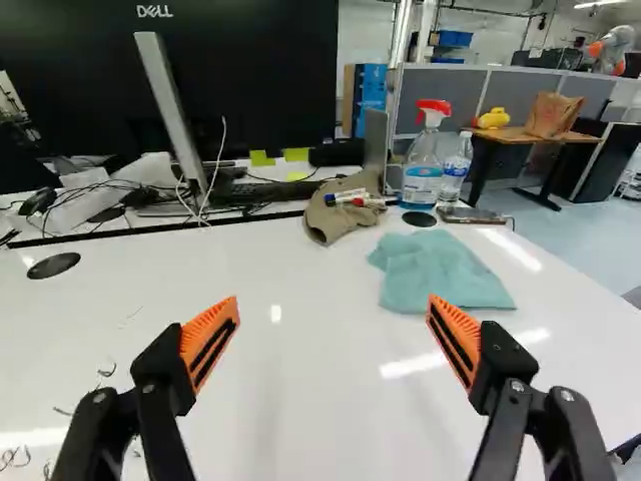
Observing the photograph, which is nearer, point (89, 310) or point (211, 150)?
point (89, 310)

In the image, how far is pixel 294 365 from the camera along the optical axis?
304 mm

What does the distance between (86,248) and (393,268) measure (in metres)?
0.665

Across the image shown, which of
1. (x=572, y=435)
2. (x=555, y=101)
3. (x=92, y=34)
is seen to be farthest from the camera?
(x=555, y=101)

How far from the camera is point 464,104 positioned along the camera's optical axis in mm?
2142

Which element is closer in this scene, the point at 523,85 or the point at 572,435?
the point at 572,435

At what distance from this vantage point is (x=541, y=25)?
15.876ft

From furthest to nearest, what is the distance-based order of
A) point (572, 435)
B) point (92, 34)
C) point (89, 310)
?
point (92, 34) > point (89, 310) > point (572, 435)

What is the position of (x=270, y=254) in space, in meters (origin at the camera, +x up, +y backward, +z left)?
(-0.011, -0.510, 0.124)

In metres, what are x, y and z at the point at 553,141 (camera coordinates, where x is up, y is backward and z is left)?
(0.901, -1.972, -1.897)

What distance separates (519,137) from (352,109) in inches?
158.08

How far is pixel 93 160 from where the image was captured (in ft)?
2.302

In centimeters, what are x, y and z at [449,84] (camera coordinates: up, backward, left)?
(140.5, -203.0, -103.2)

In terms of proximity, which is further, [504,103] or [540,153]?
[540,153]

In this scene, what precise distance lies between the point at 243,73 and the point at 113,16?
0.887 feet

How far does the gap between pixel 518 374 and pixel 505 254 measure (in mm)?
504

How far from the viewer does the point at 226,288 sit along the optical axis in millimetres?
424

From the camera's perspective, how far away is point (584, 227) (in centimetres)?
220.1

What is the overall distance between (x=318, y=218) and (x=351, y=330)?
332mm

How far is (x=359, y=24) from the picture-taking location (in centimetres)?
509.2

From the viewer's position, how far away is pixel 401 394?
275 millimetres

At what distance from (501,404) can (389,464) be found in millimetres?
188

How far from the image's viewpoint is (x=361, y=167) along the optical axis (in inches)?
40.44
